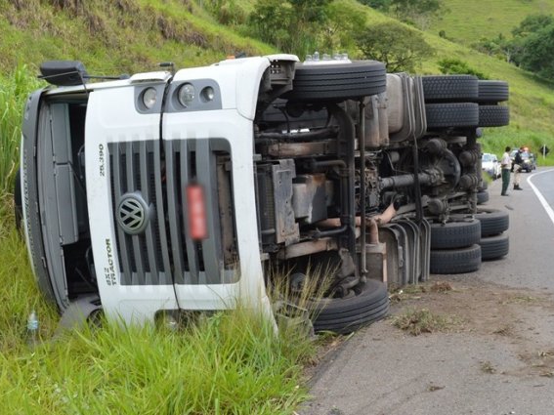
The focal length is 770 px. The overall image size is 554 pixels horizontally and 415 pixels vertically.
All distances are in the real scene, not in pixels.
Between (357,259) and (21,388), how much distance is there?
2.96 meters

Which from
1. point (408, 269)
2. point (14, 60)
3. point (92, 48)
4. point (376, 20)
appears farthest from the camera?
point (376, 20)

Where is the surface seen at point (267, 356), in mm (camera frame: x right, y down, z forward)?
(-58, 883, 4559)

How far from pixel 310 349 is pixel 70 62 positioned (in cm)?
267

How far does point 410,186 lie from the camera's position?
847 cm

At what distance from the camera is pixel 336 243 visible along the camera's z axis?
6.05 metres

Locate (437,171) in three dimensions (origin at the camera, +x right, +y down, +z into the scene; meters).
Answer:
(1.84, -0.41, 8.82)

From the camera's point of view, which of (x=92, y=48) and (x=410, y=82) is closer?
(x=410, y=82)

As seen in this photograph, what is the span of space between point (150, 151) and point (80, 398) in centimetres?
166

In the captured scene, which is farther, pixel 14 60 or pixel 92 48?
pixel 92 48

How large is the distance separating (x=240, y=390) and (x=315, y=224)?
7.25ft

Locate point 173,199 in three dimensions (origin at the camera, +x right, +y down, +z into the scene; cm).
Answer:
(-65, -5, 483)

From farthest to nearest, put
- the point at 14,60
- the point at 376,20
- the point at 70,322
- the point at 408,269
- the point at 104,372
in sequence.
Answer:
the point at 376,20
the point at 14,60
the point at 408,269
the point at 70,322
the point at 104,372

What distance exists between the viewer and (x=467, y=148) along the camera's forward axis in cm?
949

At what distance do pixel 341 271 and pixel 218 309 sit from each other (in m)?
1.53

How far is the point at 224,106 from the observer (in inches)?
189

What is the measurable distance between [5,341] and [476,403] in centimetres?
320

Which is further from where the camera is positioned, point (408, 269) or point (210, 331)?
point (408, 269)

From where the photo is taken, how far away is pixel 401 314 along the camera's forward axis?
19.9ft

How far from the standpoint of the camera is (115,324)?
499 cm

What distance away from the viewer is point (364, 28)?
5332 cm

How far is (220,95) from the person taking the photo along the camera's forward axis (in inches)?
190

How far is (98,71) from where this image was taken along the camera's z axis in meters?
18.0
